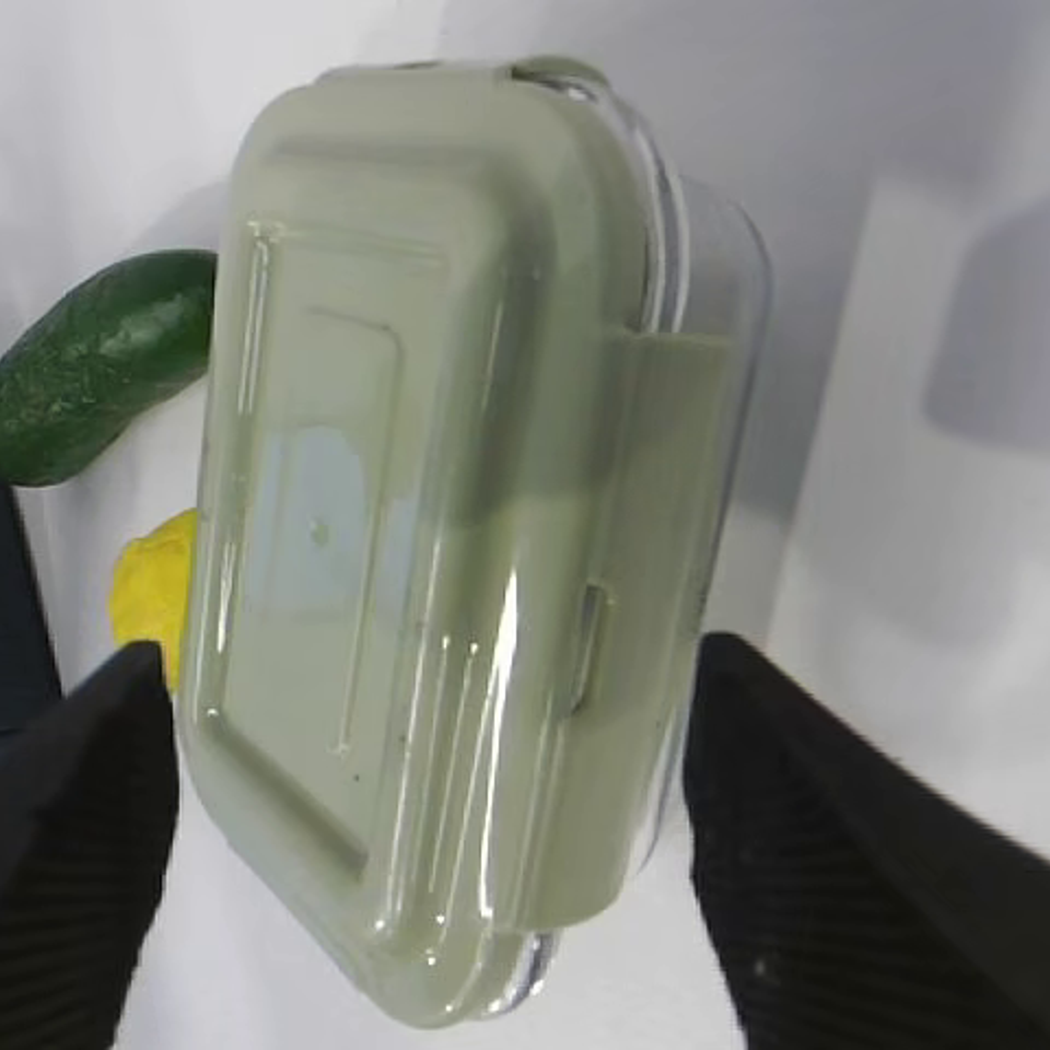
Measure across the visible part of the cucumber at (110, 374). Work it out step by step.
Physical size ~ 3.9 cm
Edge pixels: (55, 305), (141, 413)
Size in pixels = sqrt((141 - 55)**2 + (413 - 305)**2) = 138 px
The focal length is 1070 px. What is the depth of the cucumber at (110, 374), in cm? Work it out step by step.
Depth = focal length * physical size / size in pixels = 1070 * 3.9 / 138 = 30.2 cm
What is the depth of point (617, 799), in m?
0.15
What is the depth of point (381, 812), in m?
0.16
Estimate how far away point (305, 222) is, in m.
0.17
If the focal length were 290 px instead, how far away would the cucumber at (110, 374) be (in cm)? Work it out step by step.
Depth = focal length * physical size / size in pixels = 290 * 3.9 / 138 = 8.2 cm
